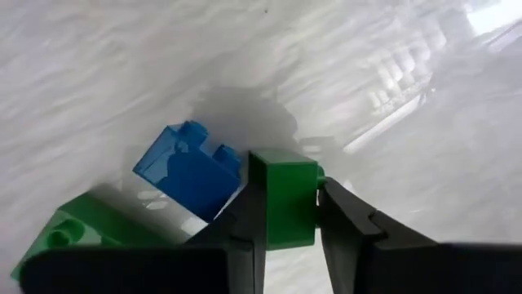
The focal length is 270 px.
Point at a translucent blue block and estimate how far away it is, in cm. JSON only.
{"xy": [191, 170], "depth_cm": 9.6}
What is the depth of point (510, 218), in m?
0.145
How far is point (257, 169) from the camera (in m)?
0.101
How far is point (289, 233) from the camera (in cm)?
9.1
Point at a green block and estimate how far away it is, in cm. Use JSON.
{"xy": [86, 223], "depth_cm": 9.9}
